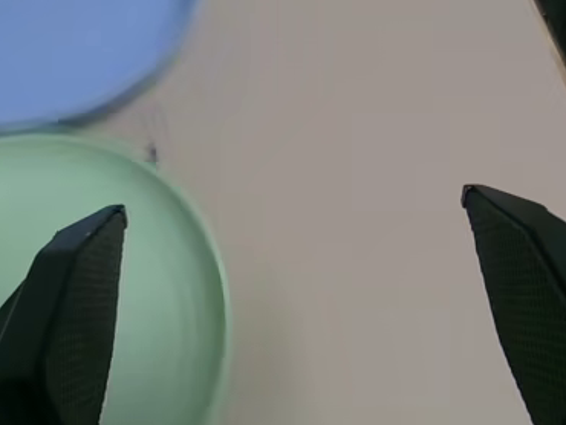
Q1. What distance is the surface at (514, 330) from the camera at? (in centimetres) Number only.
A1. 10.9

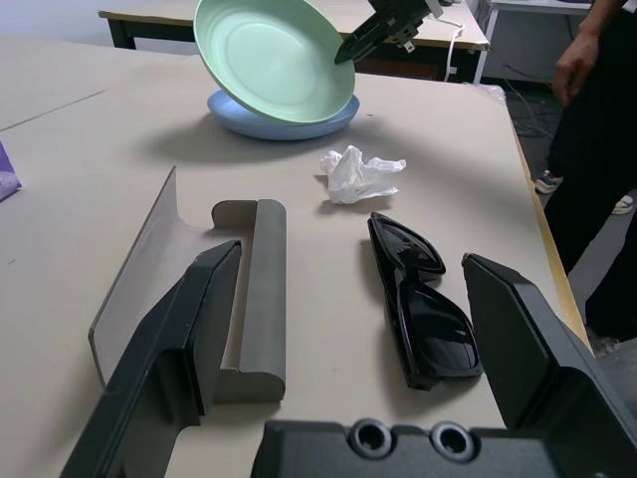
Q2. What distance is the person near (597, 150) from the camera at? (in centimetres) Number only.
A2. 84.9

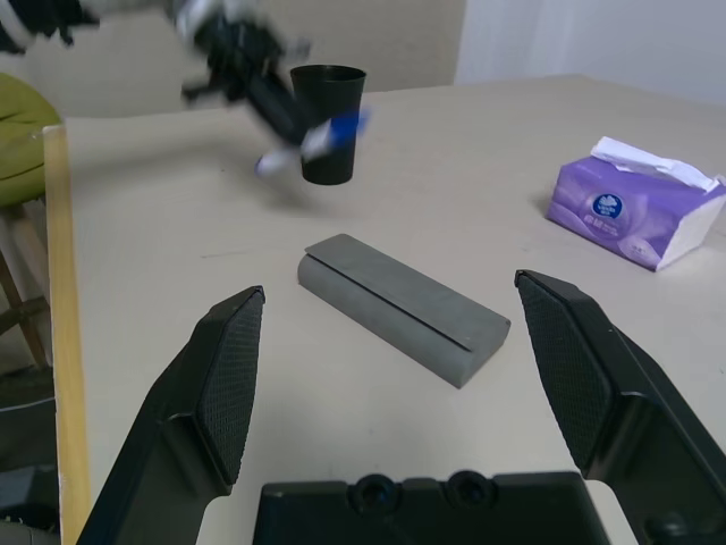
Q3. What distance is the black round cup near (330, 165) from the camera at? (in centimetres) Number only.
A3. 51.3

